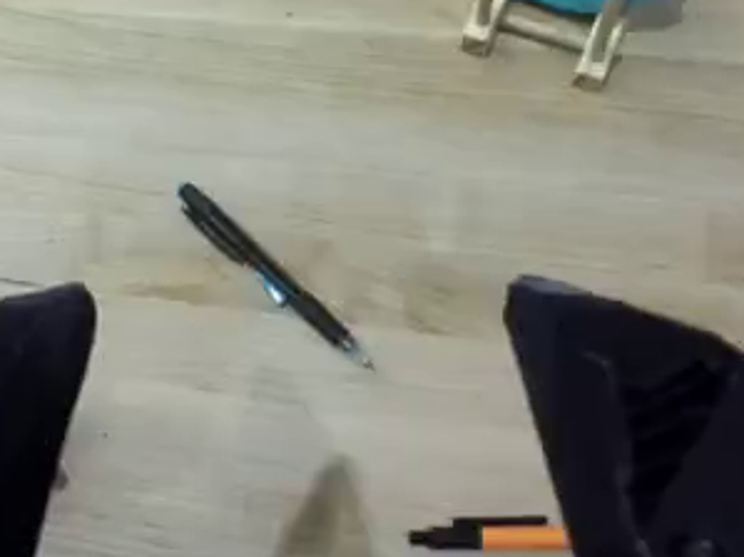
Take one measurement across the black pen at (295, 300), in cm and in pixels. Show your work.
True size ≈ 14.3 cm
Endpoints: (178, 189), (366, 367)
Apparent size = √((366 − 178)² + (367 − 189)²) = 259 px
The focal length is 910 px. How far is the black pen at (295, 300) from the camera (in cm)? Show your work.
Distance from the camera = focal length × true size ÷ apparent size = 910 × 14.3 ÷ 259 = 50.2 cm
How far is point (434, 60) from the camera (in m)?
0.535
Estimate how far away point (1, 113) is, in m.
0.549
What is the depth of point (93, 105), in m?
0.545
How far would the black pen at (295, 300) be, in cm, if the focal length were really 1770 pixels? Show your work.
Distance from the camera = focal length × true size ÷ apparent size = 1770 × 14.3 ÷ 259 = 97.7 cm
